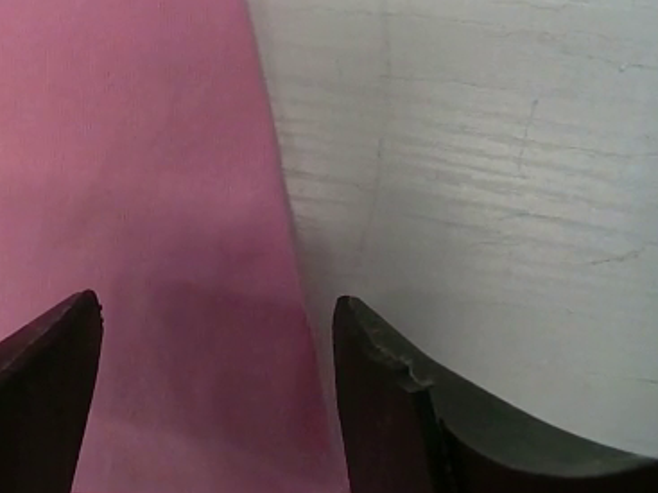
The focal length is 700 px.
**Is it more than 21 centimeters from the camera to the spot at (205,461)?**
No.

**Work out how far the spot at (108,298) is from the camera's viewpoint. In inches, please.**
Estimated at 6.3 inches.

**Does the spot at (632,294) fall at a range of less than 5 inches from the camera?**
No.

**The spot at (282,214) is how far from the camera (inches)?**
The depth is 6.2 inches.

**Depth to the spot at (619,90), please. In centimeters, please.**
15.1 centimeters from the camera.

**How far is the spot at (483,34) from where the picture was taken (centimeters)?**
Roughly 15.0 centimeters.

